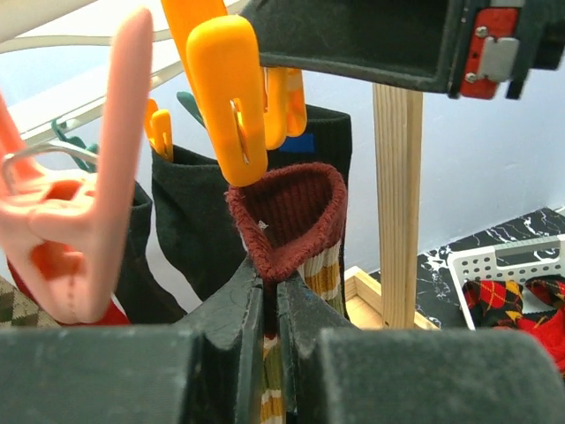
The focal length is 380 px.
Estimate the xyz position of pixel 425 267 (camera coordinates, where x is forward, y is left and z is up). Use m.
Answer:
(0.655, -0.244, -0.095)

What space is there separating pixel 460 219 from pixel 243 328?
0.69 m

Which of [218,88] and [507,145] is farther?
[507,145]

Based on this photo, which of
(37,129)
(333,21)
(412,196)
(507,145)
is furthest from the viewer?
(507,145)

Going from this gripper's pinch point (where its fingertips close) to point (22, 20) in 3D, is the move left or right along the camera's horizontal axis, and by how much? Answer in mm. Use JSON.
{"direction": "left", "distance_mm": 98}

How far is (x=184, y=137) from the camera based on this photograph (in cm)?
49.8

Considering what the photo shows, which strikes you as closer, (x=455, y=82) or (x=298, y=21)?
(x=455, y=82)

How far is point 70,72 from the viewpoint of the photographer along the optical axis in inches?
17.04

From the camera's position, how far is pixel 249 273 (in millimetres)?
118

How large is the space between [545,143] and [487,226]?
6.62 inches

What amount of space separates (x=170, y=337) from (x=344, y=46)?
0.11 m

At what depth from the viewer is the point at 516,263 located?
540 millimetres

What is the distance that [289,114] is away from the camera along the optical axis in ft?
0.52

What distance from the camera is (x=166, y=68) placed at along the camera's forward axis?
277 millimetres

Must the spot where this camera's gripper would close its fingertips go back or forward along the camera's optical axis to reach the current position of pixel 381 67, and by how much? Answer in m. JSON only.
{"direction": "back", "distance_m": 0.037}

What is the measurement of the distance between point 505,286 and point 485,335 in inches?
23.14

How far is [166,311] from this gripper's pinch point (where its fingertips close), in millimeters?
281

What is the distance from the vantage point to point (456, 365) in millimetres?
31

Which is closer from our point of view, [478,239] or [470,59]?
[470,59]

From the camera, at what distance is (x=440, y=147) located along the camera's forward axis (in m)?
0.60

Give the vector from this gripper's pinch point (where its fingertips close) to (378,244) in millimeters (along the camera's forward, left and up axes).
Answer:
(507, -168, -36)

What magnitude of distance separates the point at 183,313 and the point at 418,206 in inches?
10.75

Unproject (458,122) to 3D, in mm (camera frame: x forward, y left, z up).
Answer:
(593, -272, 138)

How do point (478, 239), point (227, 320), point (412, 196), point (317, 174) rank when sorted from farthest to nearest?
point (478, 239), point (412, 196), point (317, 174), point (227, 320)

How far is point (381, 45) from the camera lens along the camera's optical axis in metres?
0.11

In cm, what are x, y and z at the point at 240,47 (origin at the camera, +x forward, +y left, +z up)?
(9.6, 1.1, 4.1)

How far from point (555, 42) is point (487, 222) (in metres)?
0.70
